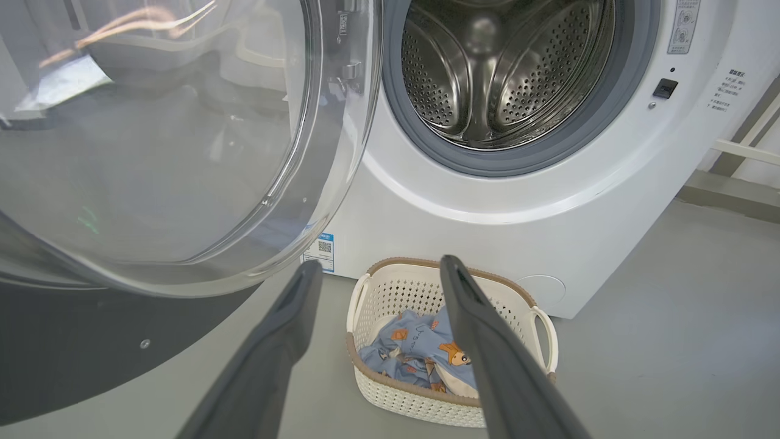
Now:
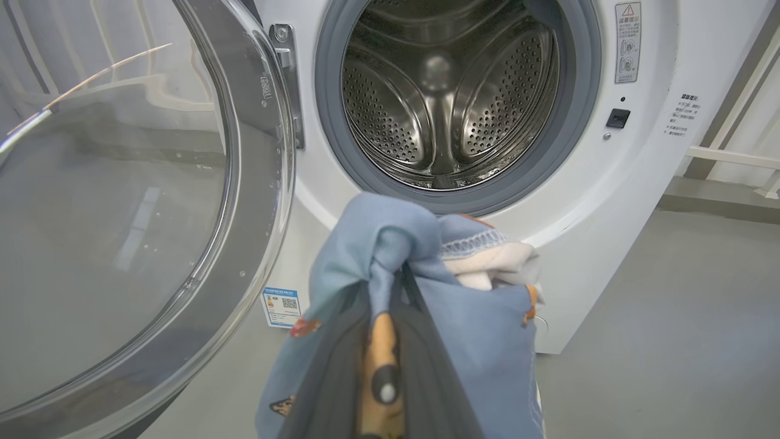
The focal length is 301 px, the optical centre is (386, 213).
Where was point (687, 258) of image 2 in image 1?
[703, 248]
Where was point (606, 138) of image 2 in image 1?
[650, 107]
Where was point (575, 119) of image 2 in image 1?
[624, 85]
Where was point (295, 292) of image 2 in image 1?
[331, 236]
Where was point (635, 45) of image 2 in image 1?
[692, 17]
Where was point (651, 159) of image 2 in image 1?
[691, 131]
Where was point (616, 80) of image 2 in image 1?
[669, 51]
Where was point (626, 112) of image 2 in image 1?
[674, 83]
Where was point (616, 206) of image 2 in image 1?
[650, 175]
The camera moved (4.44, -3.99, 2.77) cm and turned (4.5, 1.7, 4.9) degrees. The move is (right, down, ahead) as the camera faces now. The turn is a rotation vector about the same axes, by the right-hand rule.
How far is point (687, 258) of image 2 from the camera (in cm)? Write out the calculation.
In image 1: (703, 248)
Lens distortion: too large to triangulate
Estimated depth ≈ 86.4 cm
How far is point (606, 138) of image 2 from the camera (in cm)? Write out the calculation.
In image 1: (650, 107)
Lens distortion: too large to triangulate
Estimated depth ≈ 34.7 cm
